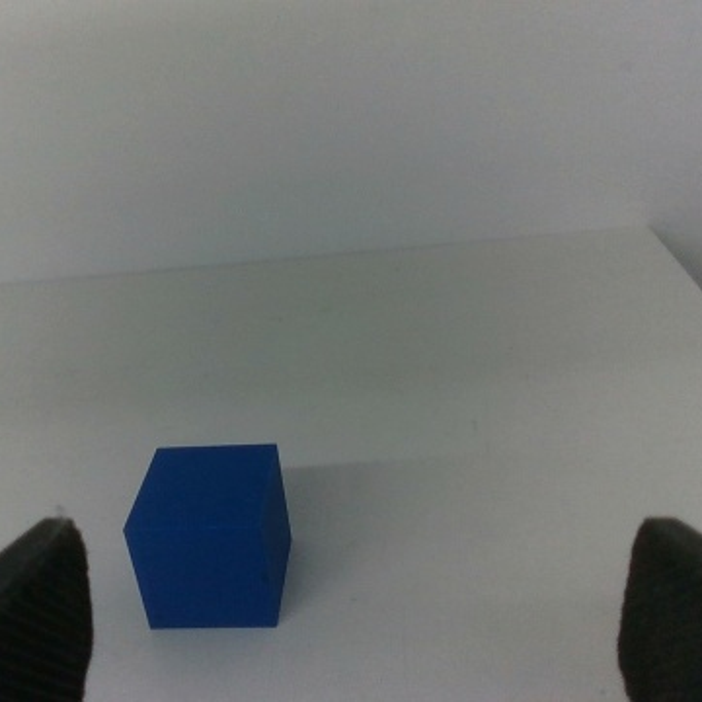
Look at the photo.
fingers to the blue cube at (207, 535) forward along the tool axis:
16.6 centimeters
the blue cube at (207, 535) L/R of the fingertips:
left
